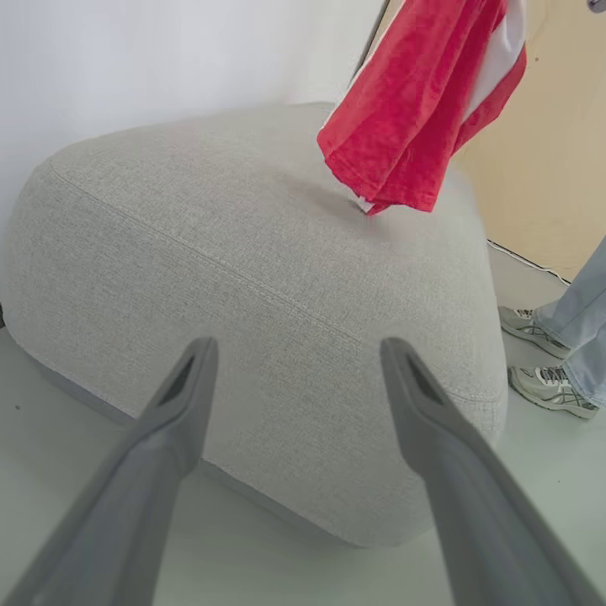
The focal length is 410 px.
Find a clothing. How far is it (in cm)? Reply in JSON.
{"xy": [437, 78], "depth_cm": 35.7}
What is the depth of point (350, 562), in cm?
53.7
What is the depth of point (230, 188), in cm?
42.2
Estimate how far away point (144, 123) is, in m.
0.67
